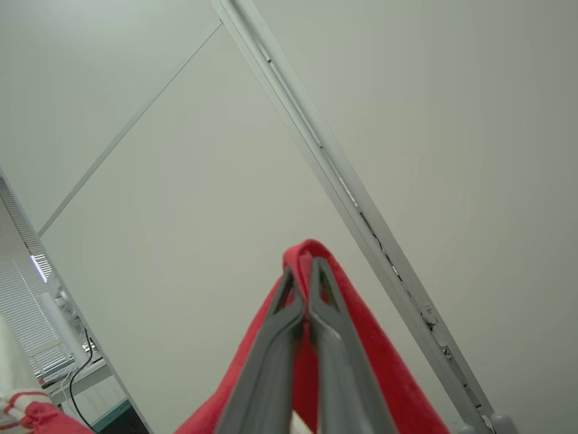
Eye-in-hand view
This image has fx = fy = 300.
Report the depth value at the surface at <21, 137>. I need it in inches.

37.0

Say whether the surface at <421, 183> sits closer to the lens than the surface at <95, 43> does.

yep

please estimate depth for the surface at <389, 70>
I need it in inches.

21.2

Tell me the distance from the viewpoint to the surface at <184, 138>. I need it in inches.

27.8

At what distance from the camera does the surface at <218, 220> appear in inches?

27.7

